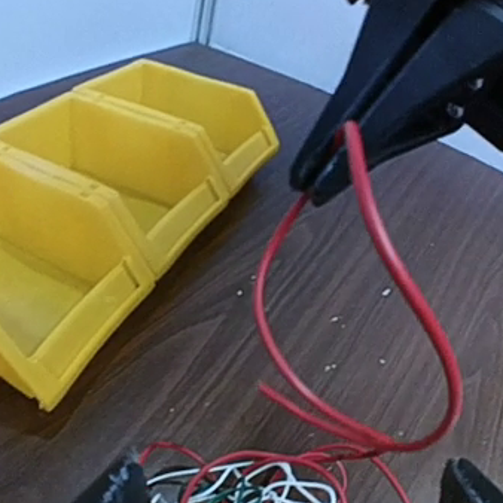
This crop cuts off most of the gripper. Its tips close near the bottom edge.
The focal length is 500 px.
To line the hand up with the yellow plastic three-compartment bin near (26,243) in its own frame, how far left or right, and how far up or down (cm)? Shift 20.5 cm left and 6.8 cm down.
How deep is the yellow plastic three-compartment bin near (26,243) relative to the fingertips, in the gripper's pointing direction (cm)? 24.9 cm in the pointing direction.
